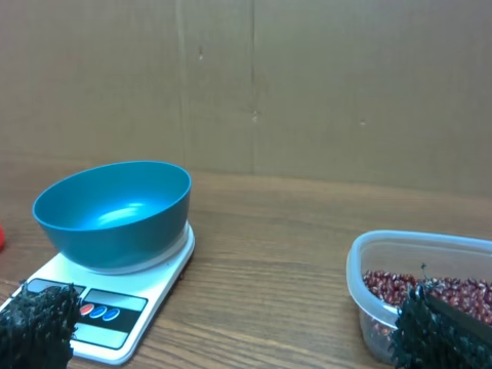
From the camera's perspective, does the tub at (449, 248) sit right or left of the hand?
[A] right
[B] left

[A]

quick one: does the bowl at (113, 210) move right or left to get to the tub at (449, 248)?
[A] left
[B] right

[B]

As seen in the frame, on which horizontal side of the beans at (459, 295) are the fingertips?
[A] right
[B] left

[B]

to bring the beans at (459, 295) to the bowl at (113, 210), closer to camera or farther from camera?
[A] farther
[B] closer

[A]

For moving the bowl at (113, 210) to the beans at (459, 295), state the direction in the image: up or down.
[A] up
[B] down

[B]

